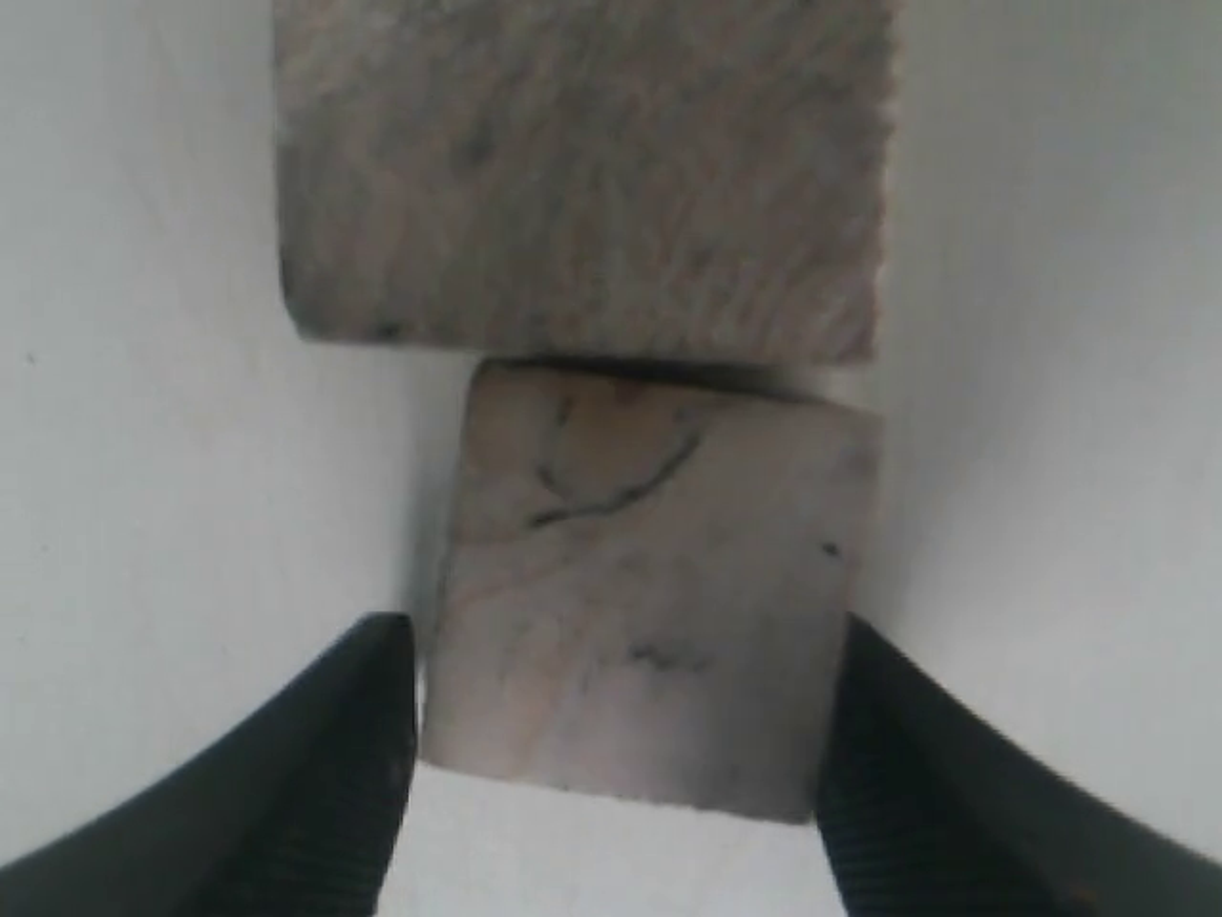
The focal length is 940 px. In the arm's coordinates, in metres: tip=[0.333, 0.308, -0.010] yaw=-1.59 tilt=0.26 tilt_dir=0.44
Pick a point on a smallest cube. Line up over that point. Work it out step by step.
Smallest cube: pixel (650, 572)
Going straight down, the gripper lands at: (603, 671)
Gap right in the picture: about 0.008 m
Gap up in the picture: about 0.023 m
Picture right, in the arm's axes = (cos(yaw), sin(yaw)) = (cos(-1.59), sin(-1.59)) = (-0.019, -1.000)
Picture up, in the arm's axes = (-sin(yaw), cos(yaw)) = (1.000, -0.019)
Move = gap right * picture right + gap up * picture up = 0.008 * (-0.019, -1.000) + 0.023 * (1.000, -0.019) = (0.023, -0.008) m
Target = tip + move = (0.333, 0.308) + (0.023, -0.008) = (0.356, 0.300) m
Distance to move = sqrt(0.023^2 + (-0.008)^2) = 0.024 m
Lined up before the move (within 0.02 m)? 0.024 >= 0.02, so no
